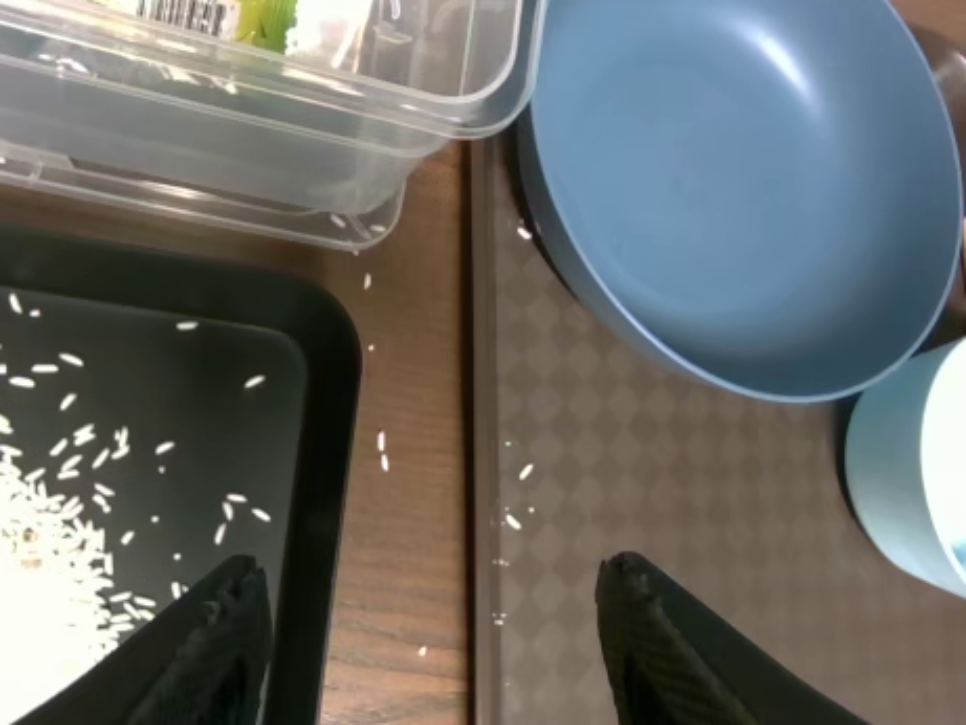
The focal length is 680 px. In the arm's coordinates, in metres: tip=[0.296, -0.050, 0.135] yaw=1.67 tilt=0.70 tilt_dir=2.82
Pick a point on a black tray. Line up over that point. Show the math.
Black tray: at (262, 438)
Spot straight below the gripper: (284, 519)
Error right in the picture ~ -0.008 m
Error up in the picture ~ 0.027 m
Picture right, in the arm's axes = (cos(yaw), sin(yaw)) = (cos(1.67), sin(1.67)) = (-0.099, 0.995)
Picture up, in the arm's axes = (-sin(yaw), cos(yaw)) = (-0.995, -0.099)
Move = error right * picture right + error up * picture up = -0.008 * (-0.099, 0.995) + 0.027 * (-0.995, -0.099) = (-0.026, -0.011) m
Goal = tip + move = (0.296, -0.050) + (-0.026, -0.011) = (0.270, -0.061) m
Length of the move = sqrt((-0.026)**2 + (-0.011)**2) = 0.028 m
Lined up before moving (within 0.02 m)? 0.028 >= 0.02, so no
